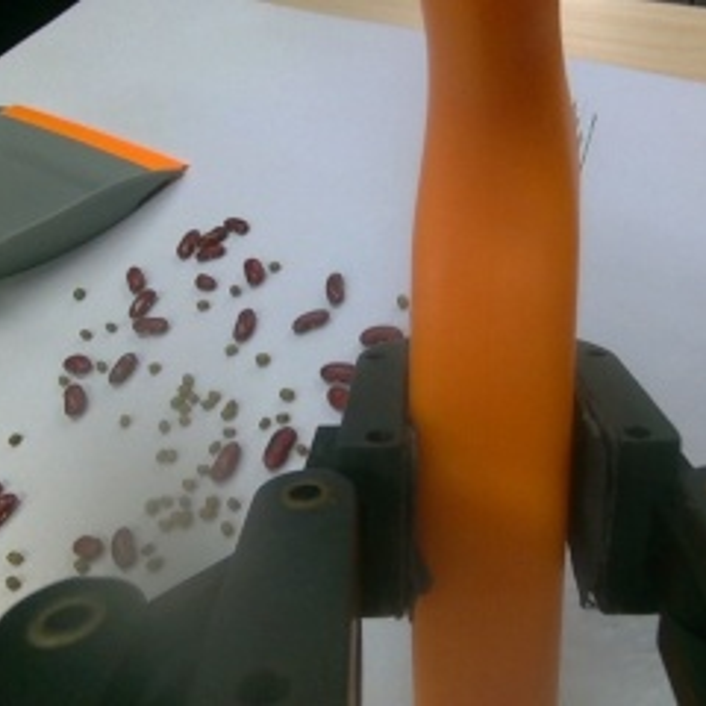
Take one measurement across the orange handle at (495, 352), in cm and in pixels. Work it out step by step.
Actual size ≈ 2.1 cm
Edges: (410, 350), (571, 355)
Size in the image = √((571 - 410)² + (355 - 350)²) = 161 px
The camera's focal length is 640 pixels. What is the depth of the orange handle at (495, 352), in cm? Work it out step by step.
Depth = focal length × actual size / size in the image = 640 × 2.1 / 161 = 8.3 cm
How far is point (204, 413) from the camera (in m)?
0.26
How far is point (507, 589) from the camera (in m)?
0.08
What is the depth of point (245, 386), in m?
0.26
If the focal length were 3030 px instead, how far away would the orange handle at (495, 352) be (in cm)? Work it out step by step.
Depth = focal length × actual size / size in the image = 3030 × 2.1 / 161 = 39.5 cm
